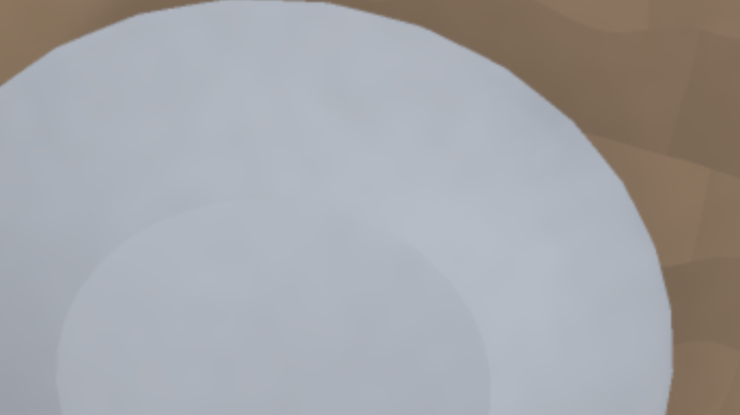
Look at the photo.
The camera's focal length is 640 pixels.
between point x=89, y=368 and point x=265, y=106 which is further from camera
point x=89, y=368
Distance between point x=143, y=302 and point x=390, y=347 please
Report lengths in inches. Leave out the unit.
2.6
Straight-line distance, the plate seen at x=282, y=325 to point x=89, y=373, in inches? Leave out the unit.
2.3
